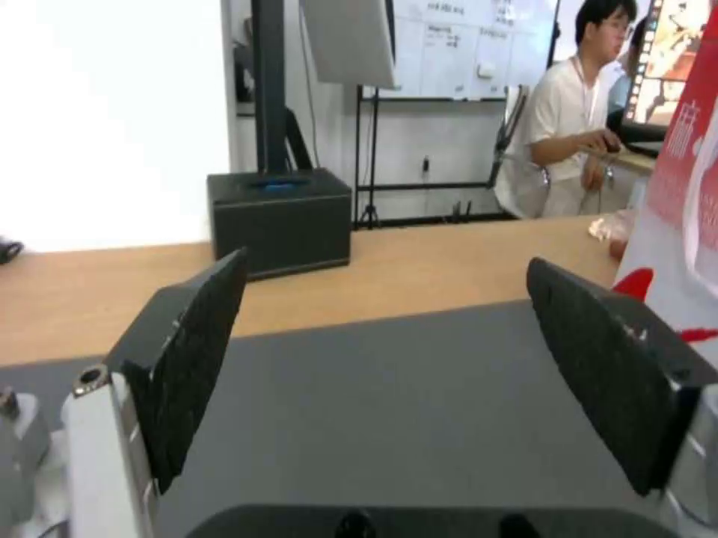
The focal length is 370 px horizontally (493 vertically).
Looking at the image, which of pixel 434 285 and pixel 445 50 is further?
pixel 445 50

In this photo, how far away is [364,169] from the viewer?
9.392 ft

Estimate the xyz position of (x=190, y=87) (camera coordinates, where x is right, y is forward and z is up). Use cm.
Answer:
(-26.2, 56.8, 21.6)

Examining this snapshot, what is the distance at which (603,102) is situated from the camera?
195.6cm

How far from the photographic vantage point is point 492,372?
0.402 metres

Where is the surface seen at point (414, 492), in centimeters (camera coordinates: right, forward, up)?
(4.6, 28.9, -13.3)

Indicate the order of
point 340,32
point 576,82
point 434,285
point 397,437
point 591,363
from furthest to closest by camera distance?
point 576,82 > point 340,32 > point 434,285 > point 397,437 > point 591,363

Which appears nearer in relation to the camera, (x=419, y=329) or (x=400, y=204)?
(x=419, y=329)

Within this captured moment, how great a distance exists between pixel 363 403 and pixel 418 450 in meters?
0.064

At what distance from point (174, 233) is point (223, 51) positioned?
0.790 ft

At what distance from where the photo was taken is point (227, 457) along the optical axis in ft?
0.987

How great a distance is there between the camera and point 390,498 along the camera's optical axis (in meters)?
0.283

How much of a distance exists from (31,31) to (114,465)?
64.7 cm

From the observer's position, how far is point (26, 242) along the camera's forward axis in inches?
21.95

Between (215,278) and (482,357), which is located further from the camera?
(482,357)

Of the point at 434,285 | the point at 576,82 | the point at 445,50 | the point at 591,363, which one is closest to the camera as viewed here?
the point at 591,363

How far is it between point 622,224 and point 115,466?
0.877m

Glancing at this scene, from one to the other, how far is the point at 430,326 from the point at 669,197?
0.884 feet

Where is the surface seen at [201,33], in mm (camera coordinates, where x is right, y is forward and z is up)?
(-239, 553, 272)

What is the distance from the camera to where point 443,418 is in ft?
1.139

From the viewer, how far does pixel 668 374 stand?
74 millimetres

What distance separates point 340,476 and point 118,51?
548 mm

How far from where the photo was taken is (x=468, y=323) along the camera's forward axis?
1.554 ft
